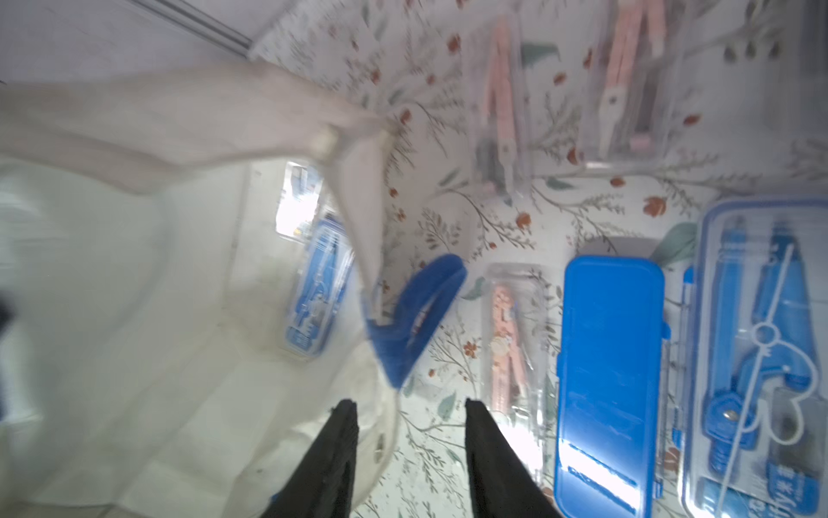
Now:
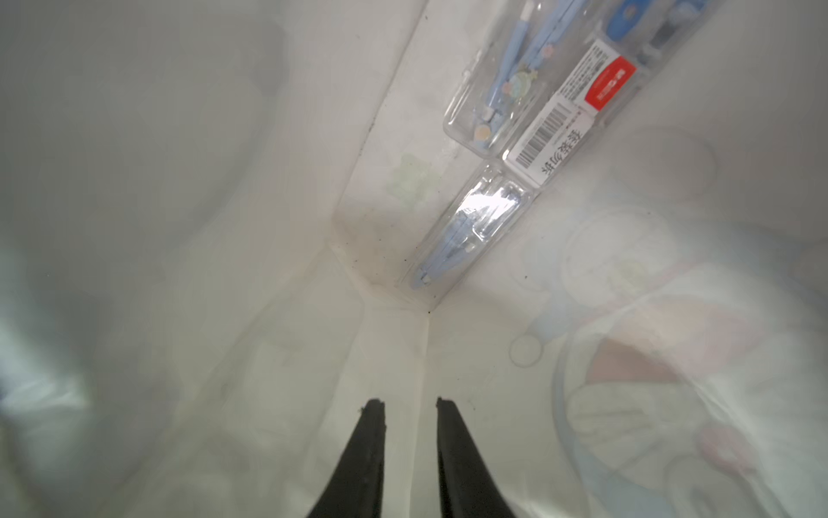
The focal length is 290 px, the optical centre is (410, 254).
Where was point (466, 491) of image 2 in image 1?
on the gripper
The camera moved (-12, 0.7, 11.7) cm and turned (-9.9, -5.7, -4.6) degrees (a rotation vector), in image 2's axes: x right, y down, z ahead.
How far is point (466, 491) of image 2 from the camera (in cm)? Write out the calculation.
Same point in image 1: it moves with the camera, so can't triangulate
Depth by eye ≈ 6.1 cm
